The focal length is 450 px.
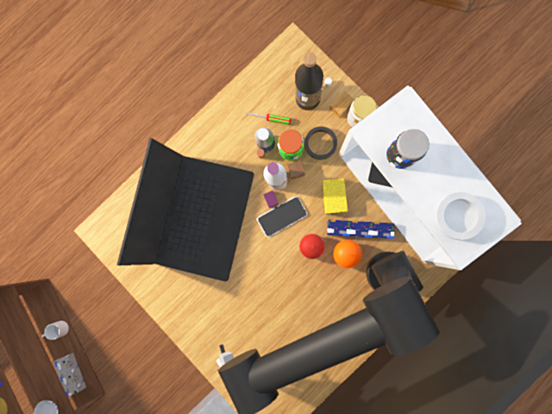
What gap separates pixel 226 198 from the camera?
1344 millimetres

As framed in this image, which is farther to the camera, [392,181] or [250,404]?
[392,181]

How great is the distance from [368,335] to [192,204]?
0.73 meters

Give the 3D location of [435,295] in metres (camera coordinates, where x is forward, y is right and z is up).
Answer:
(1.485, 0.531, -0.293)

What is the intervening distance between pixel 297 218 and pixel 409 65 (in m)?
1.37

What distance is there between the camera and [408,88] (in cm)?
105.1

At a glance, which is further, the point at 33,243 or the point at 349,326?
the point at 33,243

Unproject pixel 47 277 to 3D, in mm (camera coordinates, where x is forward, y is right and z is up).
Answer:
(2313, -1184, -364)

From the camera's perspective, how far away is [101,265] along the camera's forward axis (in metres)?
2.30

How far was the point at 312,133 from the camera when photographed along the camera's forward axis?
133.7cm

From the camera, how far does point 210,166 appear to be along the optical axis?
53.31 inches

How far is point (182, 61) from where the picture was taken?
2.36 meters

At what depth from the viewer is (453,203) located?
1026 millimetres

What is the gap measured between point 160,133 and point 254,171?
45.36 inches

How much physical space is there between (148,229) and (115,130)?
4.245ft

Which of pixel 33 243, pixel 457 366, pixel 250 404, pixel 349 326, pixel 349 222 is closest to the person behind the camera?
pixel 349 326

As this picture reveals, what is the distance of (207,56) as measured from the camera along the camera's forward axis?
92.75 inches
